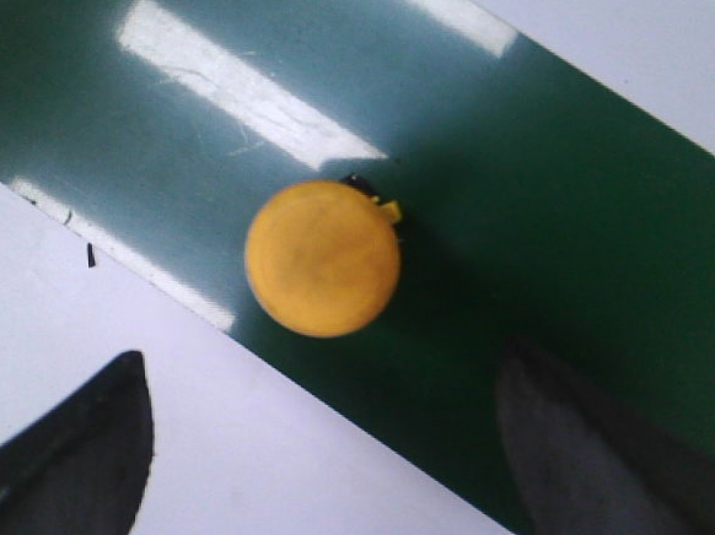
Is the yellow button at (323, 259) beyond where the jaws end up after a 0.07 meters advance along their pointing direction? No
